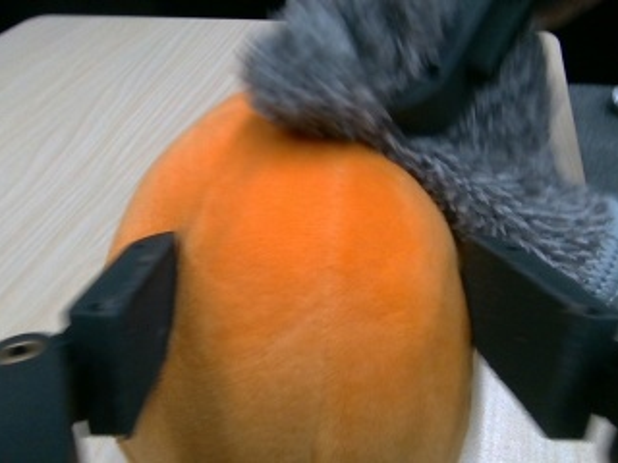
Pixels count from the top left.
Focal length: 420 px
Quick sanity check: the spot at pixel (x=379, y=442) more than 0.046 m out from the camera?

Yep

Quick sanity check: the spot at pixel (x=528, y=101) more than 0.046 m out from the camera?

Yep

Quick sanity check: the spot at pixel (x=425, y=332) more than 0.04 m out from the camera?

Yep

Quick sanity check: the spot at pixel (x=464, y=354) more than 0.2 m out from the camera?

Nope

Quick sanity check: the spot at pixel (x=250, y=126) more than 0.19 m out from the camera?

Nope

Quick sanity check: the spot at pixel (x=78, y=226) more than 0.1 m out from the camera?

Yep

